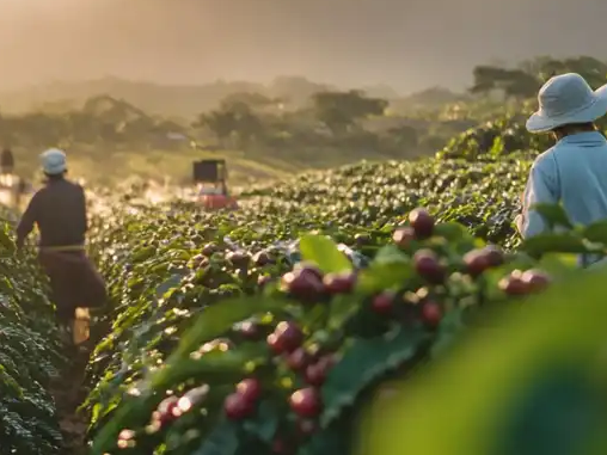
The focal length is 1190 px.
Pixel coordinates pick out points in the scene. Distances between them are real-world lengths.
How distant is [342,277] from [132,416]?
600mm

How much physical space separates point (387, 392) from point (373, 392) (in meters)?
0.19

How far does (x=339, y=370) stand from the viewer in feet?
6.37

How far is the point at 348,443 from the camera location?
1.99 metres

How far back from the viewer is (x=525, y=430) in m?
0.82

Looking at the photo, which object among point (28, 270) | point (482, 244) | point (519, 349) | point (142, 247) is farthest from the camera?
point (28, 270)

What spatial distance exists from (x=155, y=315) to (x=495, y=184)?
588 centimetres

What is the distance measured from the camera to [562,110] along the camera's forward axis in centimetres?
529

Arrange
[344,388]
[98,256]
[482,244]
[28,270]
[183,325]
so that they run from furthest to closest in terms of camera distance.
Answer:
[98,256] > [28,270] > [183,325] > [482,244] > [344,388]

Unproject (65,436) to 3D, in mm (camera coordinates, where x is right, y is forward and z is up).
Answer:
(-1675, 8572, -1473)

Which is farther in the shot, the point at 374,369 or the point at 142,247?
the point at 142,247

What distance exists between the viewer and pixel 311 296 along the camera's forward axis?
2294mm

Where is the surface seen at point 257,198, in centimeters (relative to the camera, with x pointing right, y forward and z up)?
(-81, 2132, 51)

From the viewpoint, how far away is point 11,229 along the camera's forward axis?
14096 mm

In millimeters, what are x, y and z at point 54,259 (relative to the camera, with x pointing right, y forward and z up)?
(-2232, 10899, -288)

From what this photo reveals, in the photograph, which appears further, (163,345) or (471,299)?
(163,345)

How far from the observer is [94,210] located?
936 inches

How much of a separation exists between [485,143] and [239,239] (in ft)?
90.3

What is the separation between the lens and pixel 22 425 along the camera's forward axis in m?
6.88

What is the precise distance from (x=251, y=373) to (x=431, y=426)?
59.8 inches

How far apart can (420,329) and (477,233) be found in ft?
15.8

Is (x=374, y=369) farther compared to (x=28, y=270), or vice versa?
(x=28, y=270)

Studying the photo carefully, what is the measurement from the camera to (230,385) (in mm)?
2397
